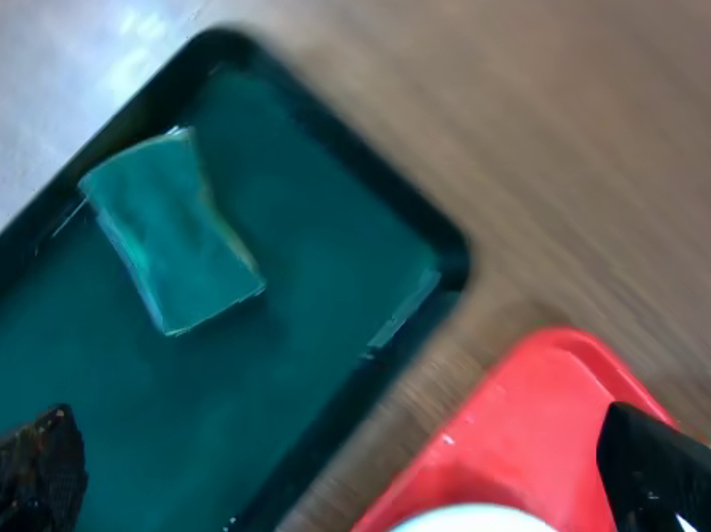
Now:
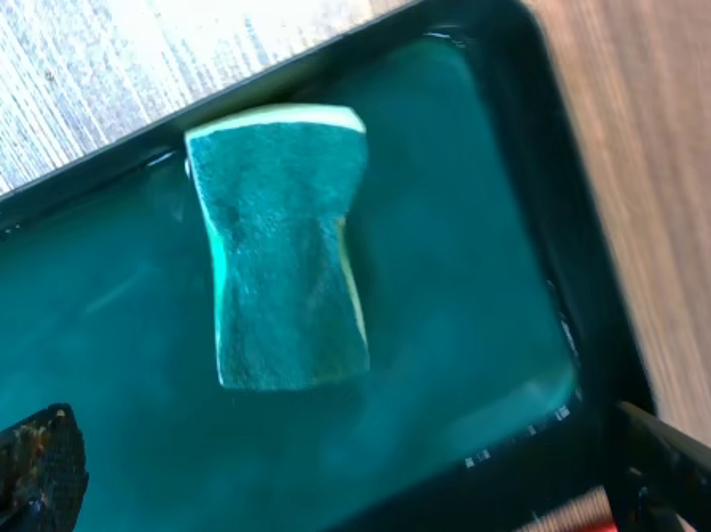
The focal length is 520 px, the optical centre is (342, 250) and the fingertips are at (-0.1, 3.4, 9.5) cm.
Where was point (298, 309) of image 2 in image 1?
[197, 261]
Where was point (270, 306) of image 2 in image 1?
[178, 266]
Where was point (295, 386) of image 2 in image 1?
[219, 311]
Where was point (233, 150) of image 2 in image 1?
[111, 177]
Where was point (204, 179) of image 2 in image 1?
[101, 201]
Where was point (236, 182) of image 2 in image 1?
[120, 195]
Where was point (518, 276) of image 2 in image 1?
[352, 194]
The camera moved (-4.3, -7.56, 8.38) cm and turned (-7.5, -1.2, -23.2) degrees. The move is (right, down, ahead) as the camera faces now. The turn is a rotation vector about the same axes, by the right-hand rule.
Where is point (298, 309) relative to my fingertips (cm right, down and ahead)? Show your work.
Same point in image 1: (197, 261)
Lens distortion: small
Without the rotation = (197, 261) rotated by (7.5, 1.2, 23.2) degrees = (228, 138)
Disparity in y = 138 − 309 = -171 px
Pixels from centre = 138 − 250 = -112 px
Depth = (focal length × move down − pixels from centre × move ahead) / disparity = (520 × (-7.56) − (-112) × 8.38) / (-171) = (-3931.2 − (-938.56)) / (-171) = -2992.64 / (-171) = 17.5 cm
Right of the camera = (x − centre x) × depth / focal length = (298 − 342) × 17.5 / 520 = -1.5 cm
Down from the camera = (y − centre y) × depth / focal length = (309 − 250) × 17.5 / 520 = 2.0 cm
From the fingertips = (right, down, depth) − fingertips = (-1.5, 2.0, 17.5) − (-0.1, 3.4, 9.5) = (-1.4, -1.4, 8.0) cm
Between the fingers? no
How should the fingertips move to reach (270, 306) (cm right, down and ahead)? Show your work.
Same point in image 1: (178, 266)
Lens distortion: small
Without the rotation = (178, 266) rotated by (7.5, 1.2, 23.2) degrees = (208, 135)
Disparity in y = 135 − 306 = -171 px
Pixels from centre = 135 − 250 = -115 px
Depth = (focal length × move down − pixels from centre × move ahead) / disparity = (520 × (-7.56) − (-115) × 8.38) / (-171) = (-3931.2 − (-963.7)) / (-171) = -2967.5 / (-171) = 17.4 cm
Right of the camera = (x − centre x) × depth / focal length = (270 − 342) × 17.4 / 520 = -2.4 cm
Down from the camera = (y − centre y) × depth / focal length = (306 − 250) × 17.4 / 520 = 1.9 cm
From the fingertips = (right, down, depth) − fingertips = (-2.4, 1.9, 17.4) − (-0.1, 3.4, 9.5) = (-2.3, -1.5, 7.9) cm
Between the fingers? no
